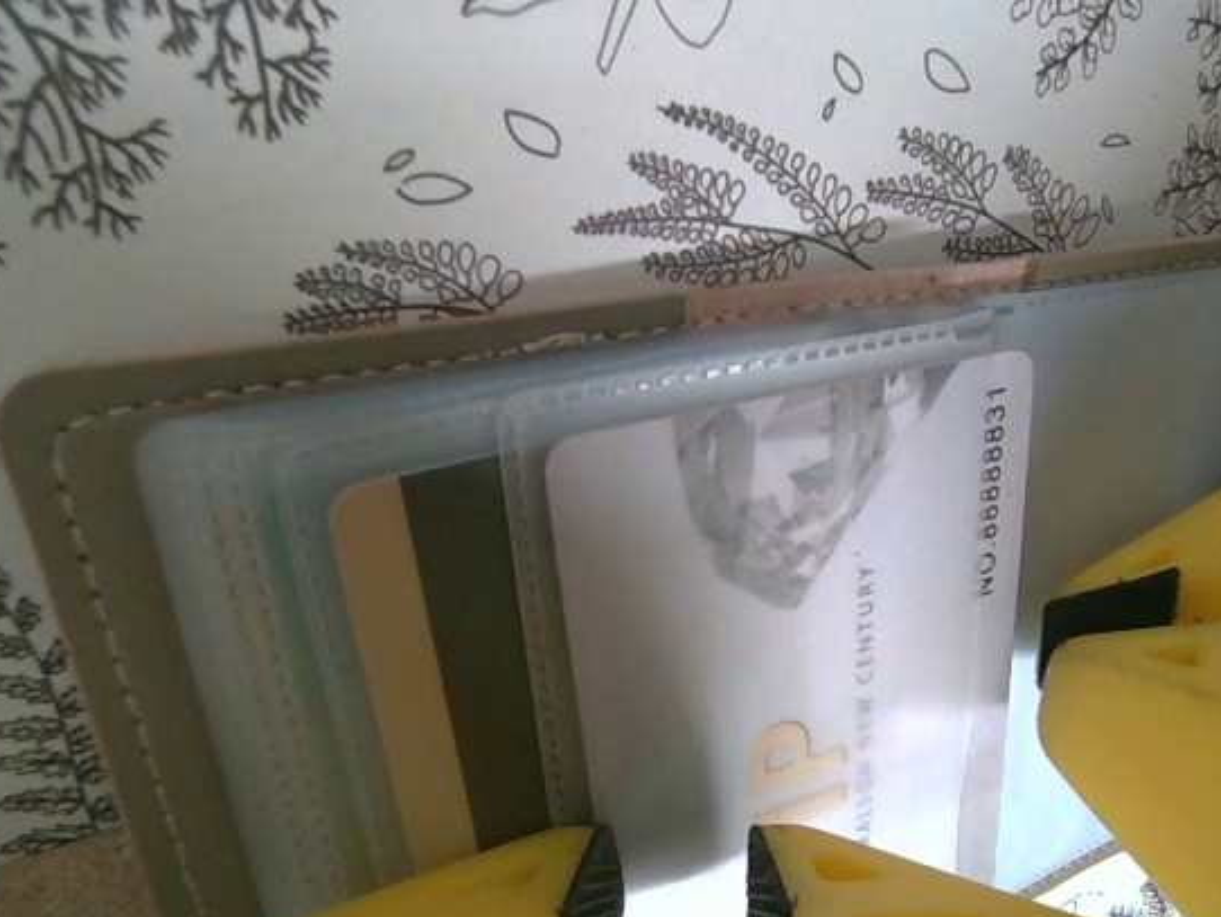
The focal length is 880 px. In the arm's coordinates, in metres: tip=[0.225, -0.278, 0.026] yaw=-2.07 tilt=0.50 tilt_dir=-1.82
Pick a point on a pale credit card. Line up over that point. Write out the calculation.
Pale credit card: at (791, 564)
Spot straight below the gripper: (663, 846)
Gap right in the image ≈ 0.015 m
Gap up in the image ≈ 0.031 m
Image right, in the arm's axes = (cos(yaw), sin(yaw)) = (cos(-2.07), sin(-2.07)) = (-0.479, -0.878)
Image up, in the arm's axes = (-sin(yaw), cos(yaw)) = (0.878, -0.479)
Move = gap right · image right + gap up · image up = 0.015 · (-0.479, -0.878) + 0.031 · (0.878, -0.479) = (0.020, -0.028) m
Goal = tip + move = (0.225, -0.278) + (0.020, -0.028) = (0.245, -0.306) m
Length of the move = √(0.020² + (-0.028)²) = 0.034 m
Already lined up (within 0.02 m)? 0.034 ≥ 0.02, so no
